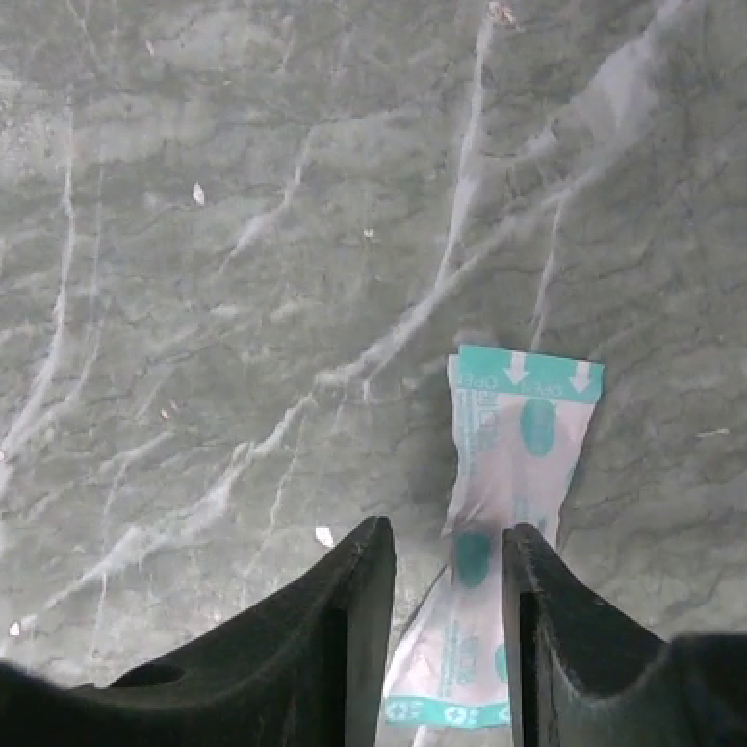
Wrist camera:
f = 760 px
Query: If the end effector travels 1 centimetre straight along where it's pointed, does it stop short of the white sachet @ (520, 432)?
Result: Yes.
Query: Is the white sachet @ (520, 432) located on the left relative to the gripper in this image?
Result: No.
